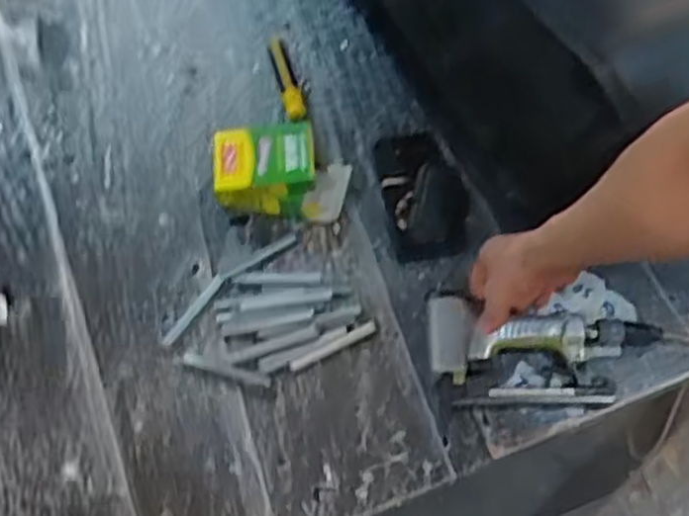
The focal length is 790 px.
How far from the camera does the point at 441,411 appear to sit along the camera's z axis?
2.670ft

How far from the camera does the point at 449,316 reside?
2.684 feet

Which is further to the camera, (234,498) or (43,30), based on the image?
(43,30)

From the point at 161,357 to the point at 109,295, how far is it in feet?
0.325

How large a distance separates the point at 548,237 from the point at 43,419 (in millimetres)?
558

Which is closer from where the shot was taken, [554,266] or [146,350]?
[554,266]

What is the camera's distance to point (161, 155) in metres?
0.981

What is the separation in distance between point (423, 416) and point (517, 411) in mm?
98

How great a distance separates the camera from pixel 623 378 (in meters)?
0.821

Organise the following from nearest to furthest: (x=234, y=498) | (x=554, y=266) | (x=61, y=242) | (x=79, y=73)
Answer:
(x=554, y=266) < (x=234, y=498) < (x=61, y=242) < (x=79, y=73)

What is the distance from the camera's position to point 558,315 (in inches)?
33.23

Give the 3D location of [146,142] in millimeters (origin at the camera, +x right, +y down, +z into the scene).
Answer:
(-242, -141, 977)

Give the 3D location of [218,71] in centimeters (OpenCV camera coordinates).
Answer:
(-16.0, -23.8, 101.3)

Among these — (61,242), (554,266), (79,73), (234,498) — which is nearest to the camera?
(554,266)

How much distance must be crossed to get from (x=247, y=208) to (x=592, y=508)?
883mm

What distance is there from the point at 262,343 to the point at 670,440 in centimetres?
79.3

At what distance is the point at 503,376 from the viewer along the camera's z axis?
2.744ft

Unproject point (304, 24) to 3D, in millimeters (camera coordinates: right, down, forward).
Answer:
(-52, -307, 1037)

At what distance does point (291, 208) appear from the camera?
915mm

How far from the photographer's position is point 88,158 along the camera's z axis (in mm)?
966

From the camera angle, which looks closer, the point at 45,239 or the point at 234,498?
the point at 234,498

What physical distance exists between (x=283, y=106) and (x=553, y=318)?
1.382 ft

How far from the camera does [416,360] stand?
2.749 ft
